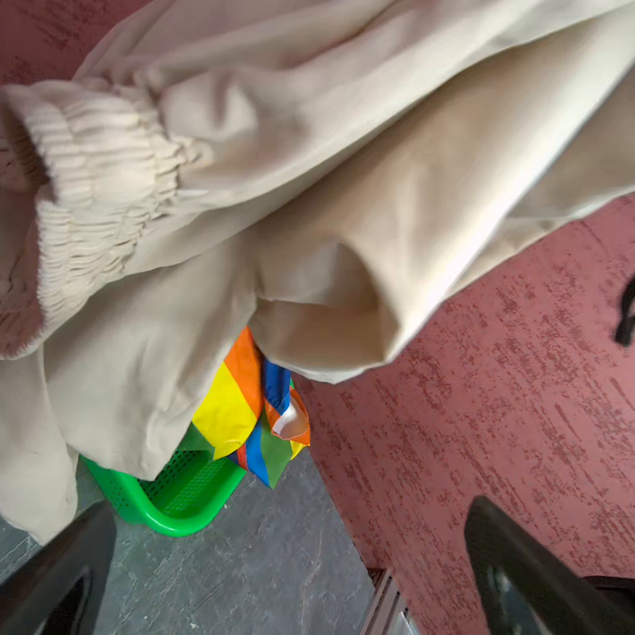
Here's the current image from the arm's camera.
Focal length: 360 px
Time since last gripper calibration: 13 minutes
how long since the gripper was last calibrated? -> The gripper was last calibrated 13 minutes ago.
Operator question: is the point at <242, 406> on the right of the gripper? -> No.
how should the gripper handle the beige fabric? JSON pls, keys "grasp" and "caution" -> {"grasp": "pinch a gathered fold of the fabric firmly", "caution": "move slowly so the loose cloth doesn't snag or drag other items"}
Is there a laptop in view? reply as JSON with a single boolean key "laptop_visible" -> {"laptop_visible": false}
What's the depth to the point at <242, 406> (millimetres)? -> Around 439 mm.
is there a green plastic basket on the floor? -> Yes, there is.
